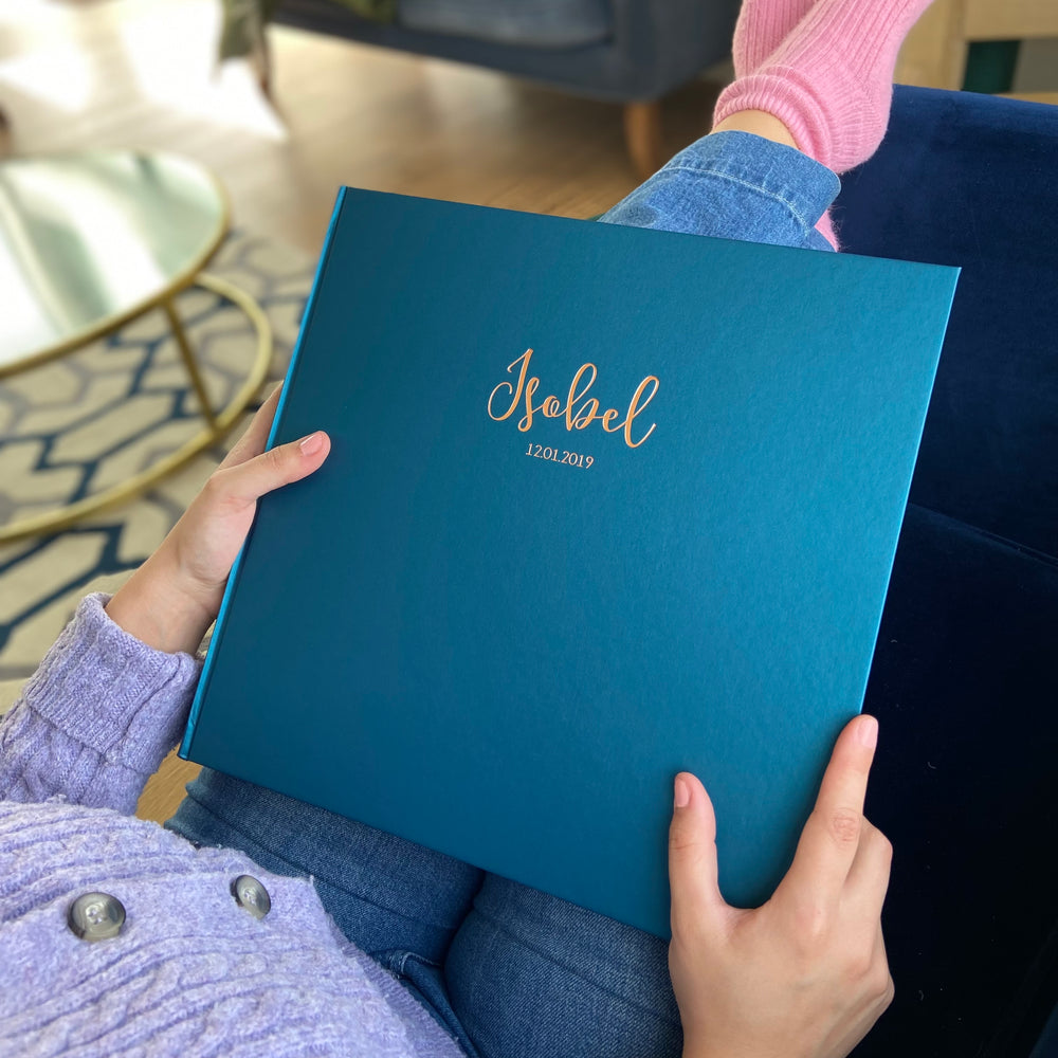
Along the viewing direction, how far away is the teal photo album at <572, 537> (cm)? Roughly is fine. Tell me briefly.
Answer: Approximately 64cm.
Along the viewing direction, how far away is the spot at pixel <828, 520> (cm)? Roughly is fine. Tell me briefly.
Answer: Approximately 60cm.
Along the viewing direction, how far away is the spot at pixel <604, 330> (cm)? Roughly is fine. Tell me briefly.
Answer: Approximately 65cm.
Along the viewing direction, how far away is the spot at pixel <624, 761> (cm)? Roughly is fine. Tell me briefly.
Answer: Approximately 63cm.
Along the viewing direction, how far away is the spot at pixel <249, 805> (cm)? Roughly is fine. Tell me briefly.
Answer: Approximately 76cm.
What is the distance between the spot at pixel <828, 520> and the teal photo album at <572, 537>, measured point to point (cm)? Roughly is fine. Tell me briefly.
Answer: Around 11cm, point to point.
